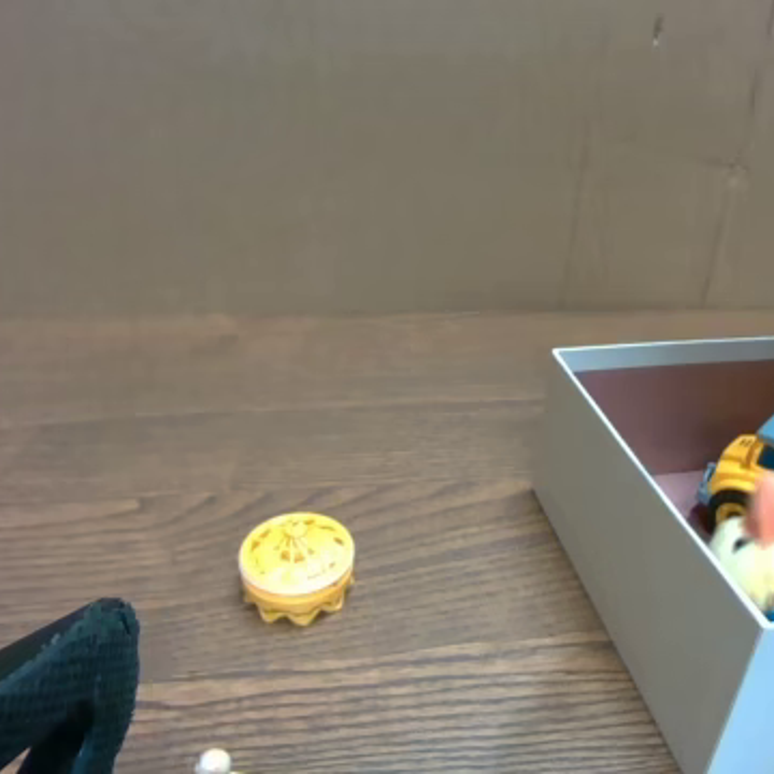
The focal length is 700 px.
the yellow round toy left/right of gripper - left
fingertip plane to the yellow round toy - 183 mm
